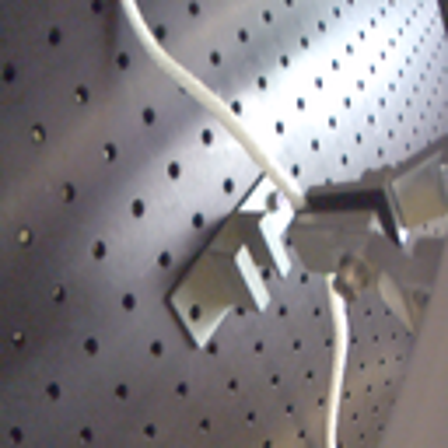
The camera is 17.0 cm above the table.
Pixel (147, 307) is 0.0 cm above the table.
